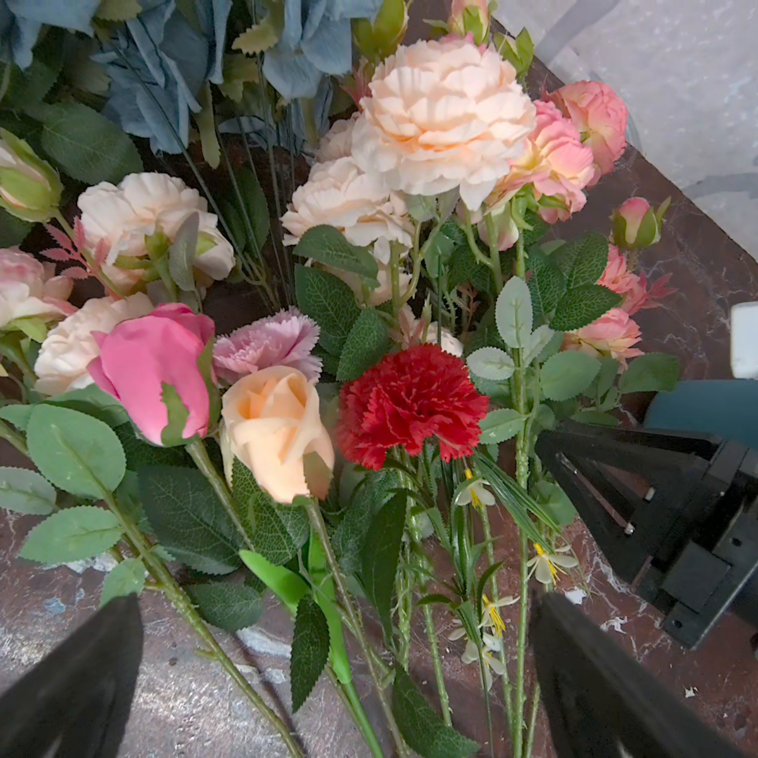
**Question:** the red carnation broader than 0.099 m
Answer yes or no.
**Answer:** no

